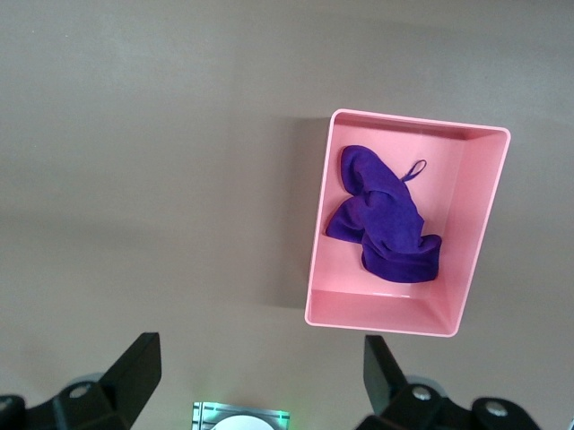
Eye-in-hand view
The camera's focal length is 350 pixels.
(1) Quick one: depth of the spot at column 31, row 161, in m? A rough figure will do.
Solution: 0.56 metres
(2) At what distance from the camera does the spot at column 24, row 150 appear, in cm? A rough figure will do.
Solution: 56 centimetres
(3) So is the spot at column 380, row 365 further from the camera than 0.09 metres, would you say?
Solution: Yes
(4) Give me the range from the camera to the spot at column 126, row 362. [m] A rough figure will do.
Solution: 0.12 metres
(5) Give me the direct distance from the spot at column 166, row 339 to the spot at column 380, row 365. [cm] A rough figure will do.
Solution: 62 centimetres
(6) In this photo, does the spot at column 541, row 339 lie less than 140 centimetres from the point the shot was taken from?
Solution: Yes
